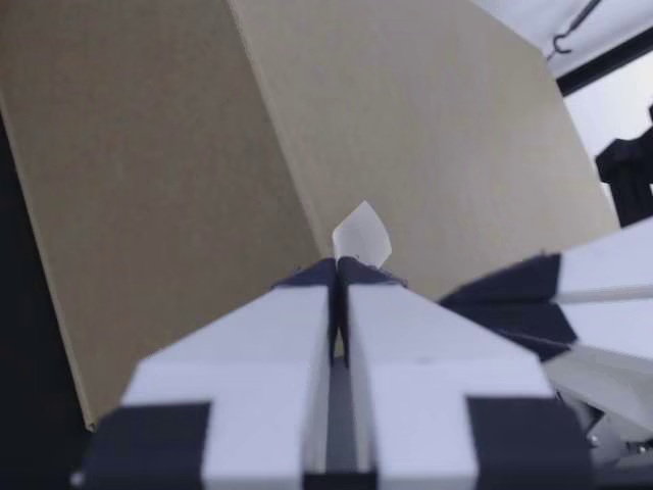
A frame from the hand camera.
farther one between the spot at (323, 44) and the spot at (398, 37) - the spot at (398, 37)
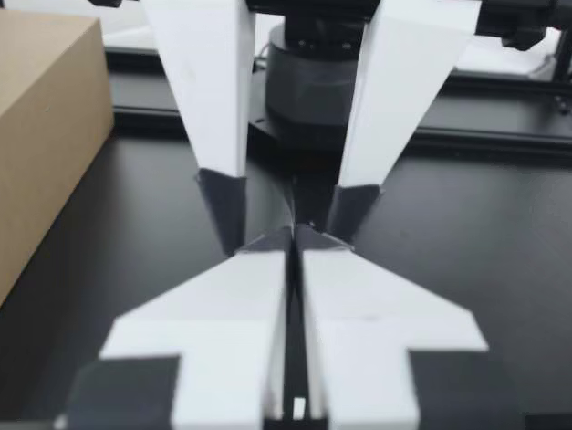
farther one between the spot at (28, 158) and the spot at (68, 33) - the spot at (68, 33)
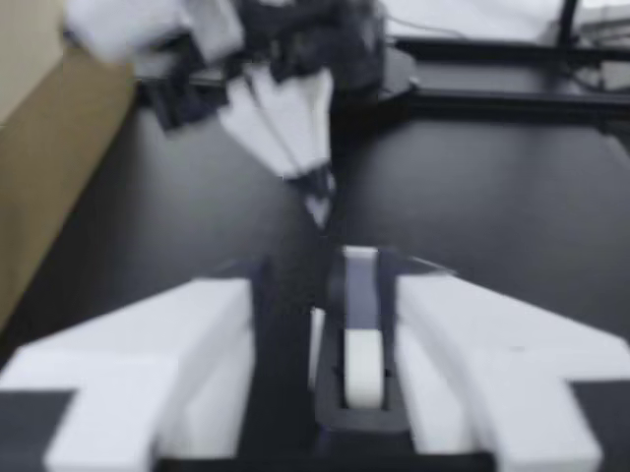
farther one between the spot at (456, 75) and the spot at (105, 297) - the spot at (456, 75)
